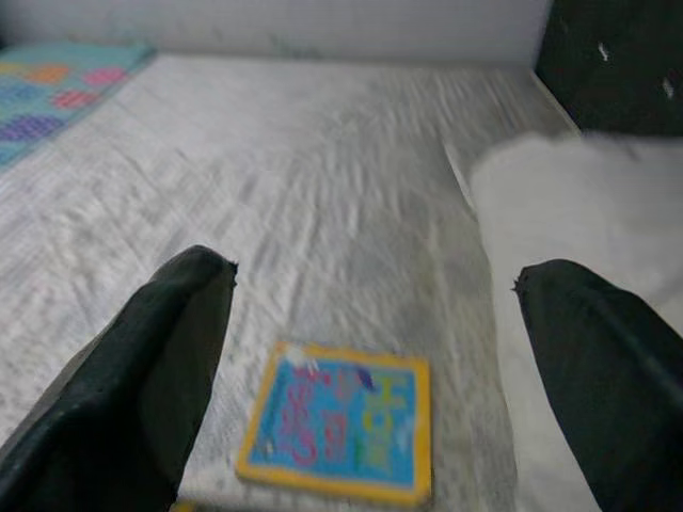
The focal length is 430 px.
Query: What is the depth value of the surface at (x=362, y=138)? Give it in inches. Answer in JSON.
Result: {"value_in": 38.6}
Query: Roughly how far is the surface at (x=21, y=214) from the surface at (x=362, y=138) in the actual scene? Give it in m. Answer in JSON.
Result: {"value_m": 0.667}
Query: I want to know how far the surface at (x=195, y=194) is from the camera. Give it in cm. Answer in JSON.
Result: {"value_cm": 79.2}
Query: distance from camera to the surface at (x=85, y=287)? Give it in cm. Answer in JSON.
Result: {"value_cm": 61.0}
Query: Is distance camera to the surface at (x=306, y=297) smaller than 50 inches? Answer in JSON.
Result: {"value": true}
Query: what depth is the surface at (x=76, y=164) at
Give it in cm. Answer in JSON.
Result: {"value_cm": 87.7}
